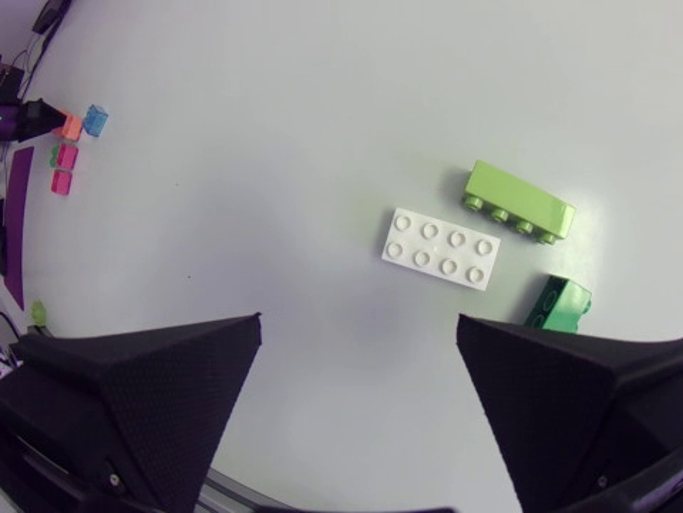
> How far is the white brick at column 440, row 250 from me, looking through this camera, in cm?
Around 17.5 cm.
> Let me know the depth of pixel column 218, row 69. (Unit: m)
0.242 m, roughly.
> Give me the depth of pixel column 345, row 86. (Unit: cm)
About 20.7 cm from the camera.
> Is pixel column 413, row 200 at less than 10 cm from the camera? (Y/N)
N
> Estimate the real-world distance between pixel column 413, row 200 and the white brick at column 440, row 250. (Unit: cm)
~4.0 cm
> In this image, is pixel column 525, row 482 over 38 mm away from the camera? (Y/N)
Y
